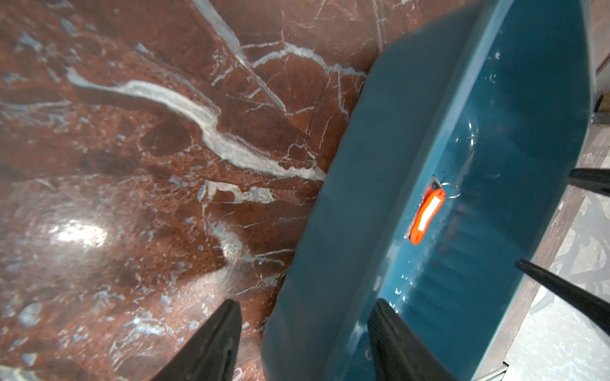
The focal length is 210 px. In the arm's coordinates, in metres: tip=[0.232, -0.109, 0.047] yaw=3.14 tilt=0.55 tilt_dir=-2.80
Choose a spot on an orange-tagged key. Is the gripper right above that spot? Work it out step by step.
Orange-tagged key: at (435, 200)
Going straight down, the gripper lands at: (304, 310)
Gap right in the image ≈ 0.140 m
Gap up in the image ≈ 0.014 m
Image right, in the arm's axes = (cos(yaw), sin(yaw)) = (cos(3.14), sin(3.14)) = (-1.000, 0.002)
Image up, in the arm's axes = (-sin(yaw), cos(yaw)) = (-0.002, -1.000)
Move = gap right × image right + gap up × image up = 0.140 × (-1.000, 0.002) + 0.014 × (-0.002, -1.000) = (-0.140, -0.014) m
Target = tip + move = (0.232, -0.109) + (-0.140, -0.014) = (0.092, -0.123) m
Distance to move = √((-0.140)² + (-0.014)²) = 0.141 m
Lined up (within 0.02 m)? 0.141 ≥ 0.02, so no
